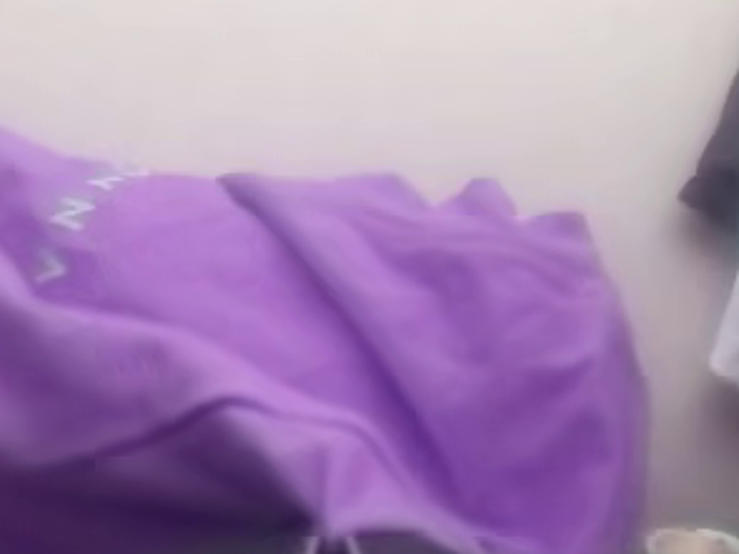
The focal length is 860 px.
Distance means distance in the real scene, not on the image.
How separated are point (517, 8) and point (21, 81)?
17.5cm

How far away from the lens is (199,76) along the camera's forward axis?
276 millimetres

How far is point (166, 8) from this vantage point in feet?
0.93

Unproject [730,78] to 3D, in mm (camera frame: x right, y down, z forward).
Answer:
(112, -62, 247)

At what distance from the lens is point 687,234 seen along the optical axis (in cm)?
24.2

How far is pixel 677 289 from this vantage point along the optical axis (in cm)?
24.1

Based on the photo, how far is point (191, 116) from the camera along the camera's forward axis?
27.4 cm

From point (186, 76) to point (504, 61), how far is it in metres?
0.10

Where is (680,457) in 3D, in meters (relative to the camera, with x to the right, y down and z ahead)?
(0.090, 0.051, 0.233)

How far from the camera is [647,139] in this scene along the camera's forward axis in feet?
0.81

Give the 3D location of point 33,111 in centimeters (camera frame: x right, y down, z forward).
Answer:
(-11.8, -6.0, 28.6)

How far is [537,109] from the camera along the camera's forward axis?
25.5 centimetres

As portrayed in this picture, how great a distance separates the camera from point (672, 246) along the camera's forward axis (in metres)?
0.24

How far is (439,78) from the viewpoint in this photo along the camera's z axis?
10.32 inches
